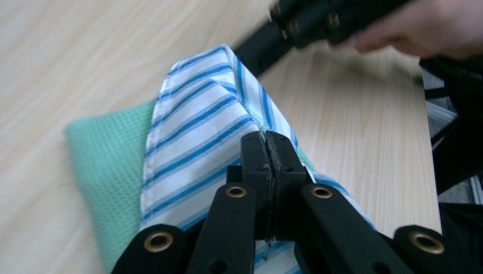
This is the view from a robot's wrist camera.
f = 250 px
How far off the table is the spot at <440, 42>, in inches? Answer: It's 2.9 inches up.
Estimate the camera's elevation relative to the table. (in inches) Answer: The camera is at 6.2 inches.
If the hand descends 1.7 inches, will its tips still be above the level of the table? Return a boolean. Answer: True
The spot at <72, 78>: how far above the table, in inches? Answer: It's 0.0 inches up.
